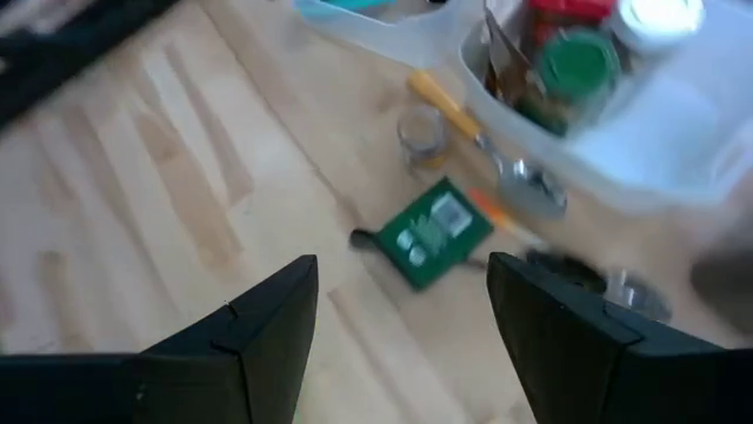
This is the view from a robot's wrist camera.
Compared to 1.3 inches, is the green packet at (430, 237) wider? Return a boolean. True
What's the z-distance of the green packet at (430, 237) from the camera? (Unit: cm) Around 30.1 centimetres.
